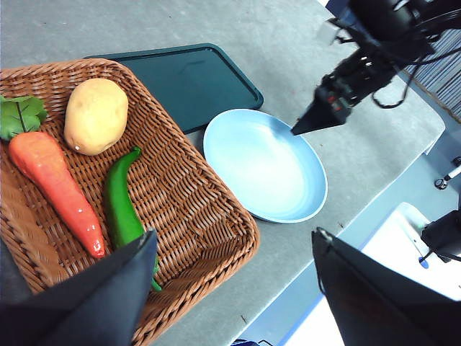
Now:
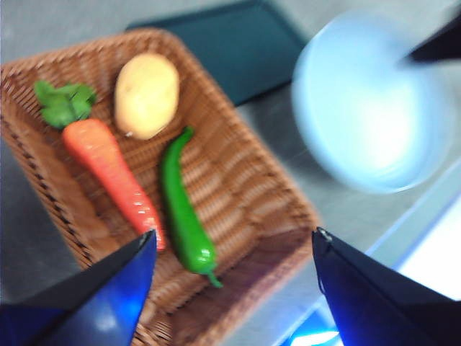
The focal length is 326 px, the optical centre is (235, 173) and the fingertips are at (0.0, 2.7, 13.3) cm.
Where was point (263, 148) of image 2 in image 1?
[205, 164]
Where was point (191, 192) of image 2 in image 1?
[137, 207]
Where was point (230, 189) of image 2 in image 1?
[176, 204]
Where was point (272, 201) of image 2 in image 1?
[215, 213]
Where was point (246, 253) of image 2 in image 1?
[189, 264]
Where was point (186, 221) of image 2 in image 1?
[130, 231]
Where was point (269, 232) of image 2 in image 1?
[212, 243]
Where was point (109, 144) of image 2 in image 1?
[55, 155]
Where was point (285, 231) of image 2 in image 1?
[226, 240]
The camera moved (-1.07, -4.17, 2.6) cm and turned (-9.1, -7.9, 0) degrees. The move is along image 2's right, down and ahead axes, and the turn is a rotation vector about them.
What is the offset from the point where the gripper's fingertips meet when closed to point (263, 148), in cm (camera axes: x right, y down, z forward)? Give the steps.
Same point in image 1: (205, 164)
Lens distortion: small
Corrected for the turn = (205, 164) rotated by (9.1, 7.9, 0) degrees = (250, 112)
Disparity in y = 112 − 148 = -36 px
Pixels from centre = 112 − 173 = -61 px
Depth = (focal length × move down − pixels from centre × move ahead) ÷ disparity = (326 × (-4.17) − (-61) × 2.6) ÷ (-36) = (-1359.42 − (-158.6)) ÷ (-36) = -1200.82 ÷ (-36) = 33.4 cm
Right of the camera = (x − centre x) × depth ÷ focal length = (263 − 235) × 33.4 ÷ 326 = 2.9 cm
Down from the camera = (y − centre y) × depth ÷ focal length = (148 − 173) × 33.4 ÷ 326 = -2.6 cm
Offset = (right, down, depth) − fingertips = (2.9, -2.6, 33.4) − (0.0, 2.7, 13.3) = (2.9, -5.3, 20.1) cm
Is that point where the fingertips would close? no
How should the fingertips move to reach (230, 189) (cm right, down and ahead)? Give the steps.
Same point in image 1: (176, 204)
Lens distortion: small
Corrected for the turn = (176, 204) rotated by (9.1, 7.9, 0) degrees = (222, 152)
Disparity in y = 152 − 189 = -37 px
Pixels from centre = 152 − 173 = -21 px
Depth = (focal length × move down − pixels from centre × move ahead) ÷ disparity = (326 × (-4.17) − (-21) × 2.6) ÷ (-37) = (-1359.42 − (-54.6)) ÷ (-37) = -1304.82 ÷ (-37) = 35.3 cm
Right of the camera = (x − centre x) × depth ÷ focal length = (230 − 235) × 35.3 ÷ 326 = -0.5 cm
Down from the camera = (y − centre y) × depth ÷ focal length = (189 − 173) × 35.3 ÷ 326 = 1.7 cm
Offset = (right, down, depth) − fingertips = (-0.5, 1.7, 35.3) − (0.0, 2.7, 13.3) = (-0.5, -1.0, 22.0) cm
Is that point where the fingertips would close? no
